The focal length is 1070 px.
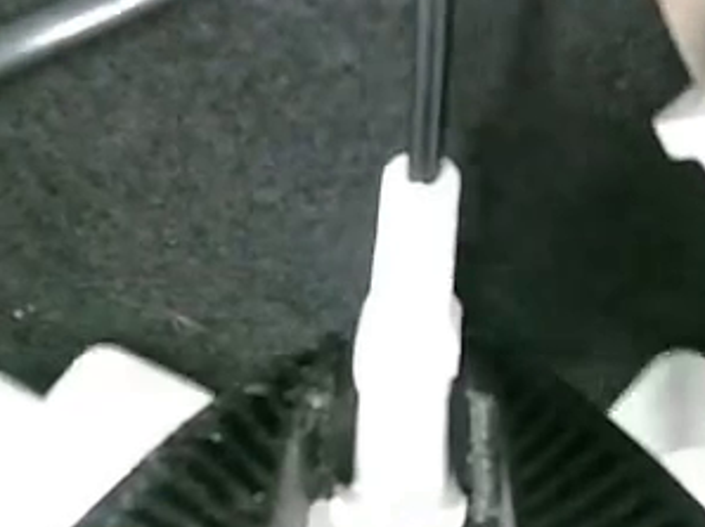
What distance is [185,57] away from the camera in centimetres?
11.3

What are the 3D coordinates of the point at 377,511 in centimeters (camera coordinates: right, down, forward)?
(0.3, 2.7, 11.6)

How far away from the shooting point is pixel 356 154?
0.388 feet

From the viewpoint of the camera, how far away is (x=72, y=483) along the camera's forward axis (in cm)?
13.7

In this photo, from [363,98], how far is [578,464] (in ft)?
0.144

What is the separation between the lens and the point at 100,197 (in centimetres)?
12.6

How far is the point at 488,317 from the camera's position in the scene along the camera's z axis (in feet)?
0.428

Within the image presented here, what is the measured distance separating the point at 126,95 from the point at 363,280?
1.35 inches

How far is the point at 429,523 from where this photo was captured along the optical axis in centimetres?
11.6

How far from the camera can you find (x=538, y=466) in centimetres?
10.7

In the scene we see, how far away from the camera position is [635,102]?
0.109m

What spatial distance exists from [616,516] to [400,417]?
0.026 metres

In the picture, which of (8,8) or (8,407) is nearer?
(8,8)

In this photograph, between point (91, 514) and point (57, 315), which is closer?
point (91, 514)

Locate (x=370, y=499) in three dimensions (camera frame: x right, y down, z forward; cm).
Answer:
(0.2, 2.5, 11.7)

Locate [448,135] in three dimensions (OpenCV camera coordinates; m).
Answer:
(0.010, -0.014, 0.115)

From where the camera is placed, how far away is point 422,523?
11.6 centimetres

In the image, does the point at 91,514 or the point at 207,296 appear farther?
the point at 207,296

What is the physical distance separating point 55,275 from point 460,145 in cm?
5.3

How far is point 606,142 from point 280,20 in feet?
0.120
